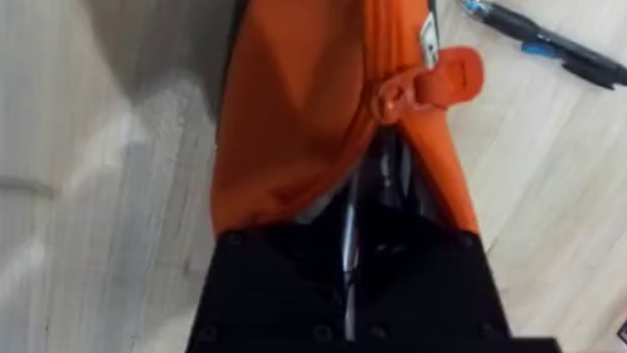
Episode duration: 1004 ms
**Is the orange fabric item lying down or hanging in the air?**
Lying down

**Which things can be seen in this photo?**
A black gripper, an orange fabric item with a zipper, a pen and a light wood-grain surface are in view.

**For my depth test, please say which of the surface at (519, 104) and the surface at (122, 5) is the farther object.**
surface at (519, 104)

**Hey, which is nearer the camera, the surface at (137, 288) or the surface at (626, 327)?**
surface at (137, 288)

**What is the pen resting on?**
The pen is resting on a light wood-grain surface.

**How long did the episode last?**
The episode lasted 1004 ms.

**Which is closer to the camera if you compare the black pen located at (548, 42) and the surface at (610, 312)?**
black pen located at (548, 42)

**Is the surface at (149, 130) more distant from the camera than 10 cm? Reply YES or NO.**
YES

